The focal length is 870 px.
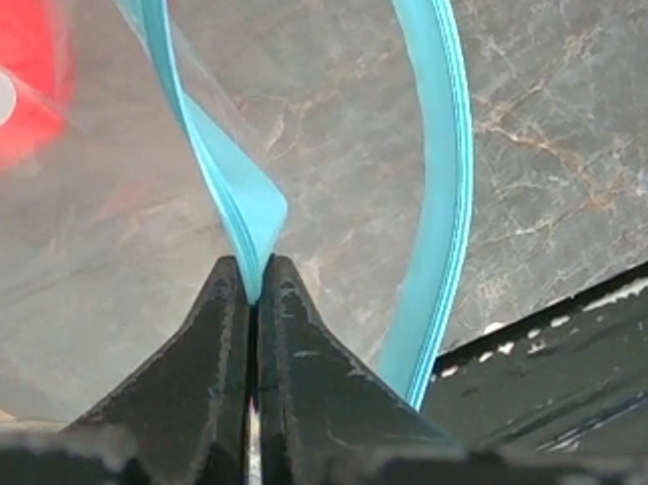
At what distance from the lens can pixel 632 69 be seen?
444 mm

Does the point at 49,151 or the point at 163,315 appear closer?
the point at 49,151

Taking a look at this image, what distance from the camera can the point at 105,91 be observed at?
1.043 ft

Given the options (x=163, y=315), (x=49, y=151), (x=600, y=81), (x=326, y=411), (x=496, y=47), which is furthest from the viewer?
(x=600, y=81)

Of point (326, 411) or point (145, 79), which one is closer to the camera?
point (326, 411)

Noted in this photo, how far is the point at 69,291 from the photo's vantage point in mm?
339

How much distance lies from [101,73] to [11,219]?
0.214ft

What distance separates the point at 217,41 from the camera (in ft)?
1.138

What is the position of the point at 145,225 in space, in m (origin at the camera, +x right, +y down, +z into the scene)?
(-0.071, -0.007, 0.340)

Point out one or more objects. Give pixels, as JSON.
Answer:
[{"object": "teal zipper", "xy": [422, 57]}]

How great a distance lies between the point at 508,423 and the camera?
0.438 meters

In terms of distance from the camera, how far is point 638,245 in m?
0.461

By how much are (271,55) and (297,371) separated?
27.8 centimetres

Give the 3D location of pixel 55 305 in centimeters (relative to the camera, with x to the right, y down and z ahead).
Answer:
(-10.6, 2.5, 33.8)

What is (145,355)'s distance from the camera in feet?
1.164

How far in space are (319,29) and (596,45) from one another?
15.1cm

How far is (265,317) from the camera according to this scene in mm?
117

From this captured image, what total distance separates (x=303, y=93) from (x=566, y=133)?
0.142 m
